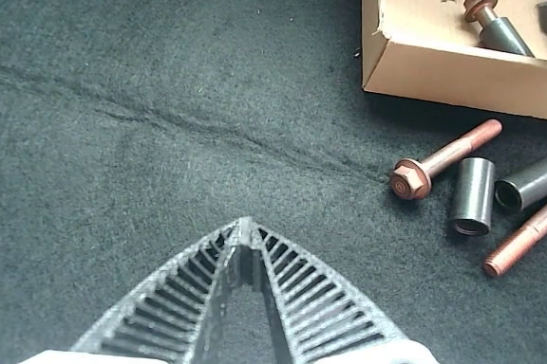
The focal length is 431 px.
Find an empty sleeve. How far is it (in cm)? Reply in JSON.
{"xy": [470, 195], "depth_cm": 20.9}
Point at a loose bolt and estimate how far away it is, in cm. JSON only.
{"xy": [448, 156], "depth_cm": 21.9}
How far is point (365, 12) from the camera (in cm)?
24.9
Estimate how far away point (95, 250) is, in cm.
17.8
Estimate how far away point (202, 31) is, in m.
0.242
